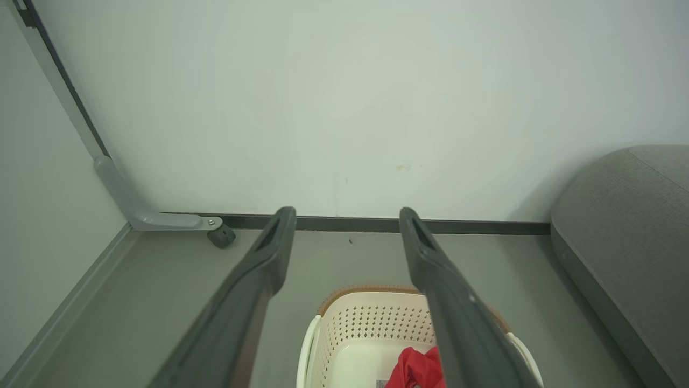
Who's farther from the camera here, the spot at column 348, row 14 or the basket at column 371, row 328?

basket at column 371, row 328

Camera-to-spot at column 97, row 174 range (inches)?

19.7

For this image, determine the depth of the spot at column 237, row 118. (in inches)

19.9

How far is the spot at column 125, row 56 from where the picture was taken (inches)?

16.8

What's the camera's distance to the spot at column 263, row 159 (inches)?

22.1

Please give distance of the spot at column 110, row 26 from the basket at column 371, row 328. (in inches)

26.9

